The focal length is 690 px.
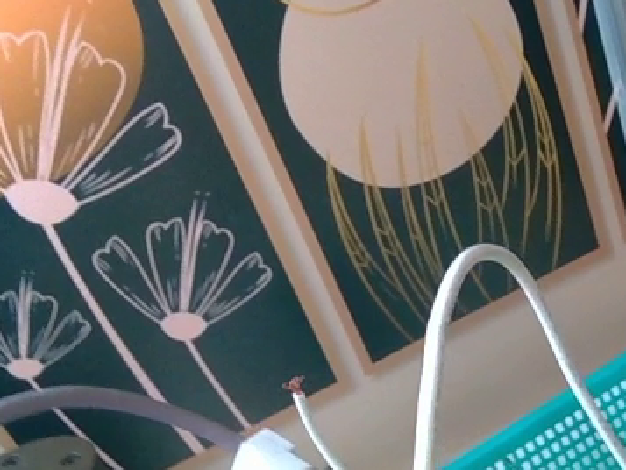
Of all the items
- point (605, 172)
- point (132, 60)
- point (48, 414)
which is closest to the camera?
point (132, 60)

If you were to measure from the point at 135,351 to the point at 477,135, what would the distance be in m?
0.41

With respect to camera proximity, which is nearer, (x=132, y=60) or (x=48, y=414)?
(x=132, y=60)

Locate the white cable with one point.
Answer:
(484, 251)

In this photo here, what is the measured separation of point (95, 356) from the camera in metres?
0.70

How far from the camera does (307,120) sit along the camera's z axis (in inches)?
27.41

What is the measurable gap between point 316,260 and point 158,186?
0.17 metres

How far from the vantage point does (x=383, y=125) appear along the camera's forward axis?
2.340 feet

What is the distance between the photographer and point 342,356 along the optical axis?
2.461 ft

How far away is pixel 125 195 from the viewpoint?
2.210ft

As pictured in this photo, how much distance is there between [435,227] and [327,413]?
0.778 feet

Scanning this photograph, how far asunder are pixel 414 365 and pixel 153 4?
44.5 centimetres

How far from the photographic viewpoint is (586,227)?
0.79 metres

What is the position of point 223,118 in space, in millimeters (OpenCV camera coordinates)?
(-81, -107, 679)

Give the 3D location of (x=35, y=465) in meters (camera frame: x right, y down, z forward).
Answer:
(-0.104, 0.087, 0.269)

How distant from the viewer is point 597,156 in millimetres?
769

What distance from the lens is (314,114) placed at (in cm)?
69.7

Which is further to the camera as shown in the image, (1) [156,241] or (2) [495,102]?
(2) [495,102]
